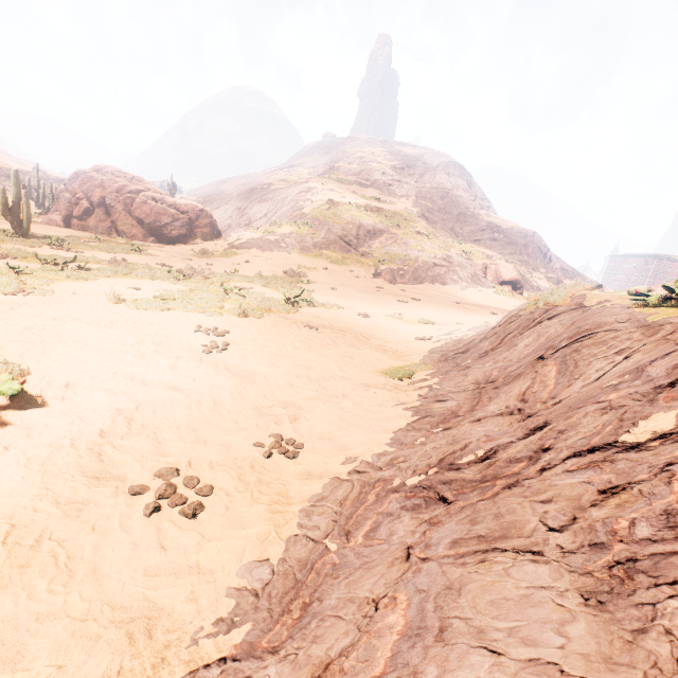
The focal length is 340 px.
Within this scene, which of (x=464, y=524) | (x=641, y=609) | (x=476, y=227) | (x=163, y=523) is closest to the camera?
(x=641, y=609)

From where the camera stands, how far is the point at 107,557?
249 cm

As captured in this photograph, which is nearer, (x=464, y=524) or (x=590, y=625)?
(x=590, y=625)

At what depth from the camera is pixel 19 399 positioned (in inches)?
164

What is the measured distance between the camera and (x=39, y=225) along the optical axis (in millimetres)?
22859

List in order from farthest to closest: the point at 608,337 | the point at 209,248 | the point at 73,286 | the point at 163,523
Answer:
the point at 209,248 → the point at 73,286 → the point at 608,337 → the point at 163,523

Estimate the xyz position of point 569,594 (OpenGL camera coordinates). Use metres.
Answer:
(0.91, -1.02, -1.35)

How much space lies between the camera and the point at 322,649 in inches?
64.0

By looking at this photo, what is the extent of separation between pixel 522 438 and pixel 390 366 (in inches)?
187

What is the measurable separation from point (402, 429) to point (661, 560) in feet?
9.24

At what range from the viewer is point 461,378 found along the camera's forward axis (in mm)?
5383

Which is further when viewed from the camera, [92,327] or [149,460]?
[92,327]

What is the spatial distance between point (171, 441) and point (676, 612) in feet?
13.7

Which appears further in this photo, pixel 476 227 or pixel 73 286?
pixel 476 227

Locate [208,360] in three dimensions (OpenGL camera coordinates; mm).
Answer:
(-2421, -402, -6273)

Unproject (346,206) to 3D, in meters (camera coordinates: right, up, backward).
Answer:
(0.81, 13.49, -34.41)

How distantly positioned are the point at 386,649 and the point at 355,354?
6.94 metres

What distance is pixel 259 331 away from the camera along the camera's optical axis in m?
8.77

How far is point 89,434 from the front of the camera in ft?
12.4

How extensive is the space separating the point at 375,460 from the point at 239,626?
1869 mm

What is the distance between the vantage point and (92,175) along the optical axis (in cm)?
2444

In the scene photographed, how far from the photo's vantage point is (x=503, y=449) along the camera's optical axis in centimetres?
282

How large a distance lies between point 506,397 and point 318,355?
4637mm
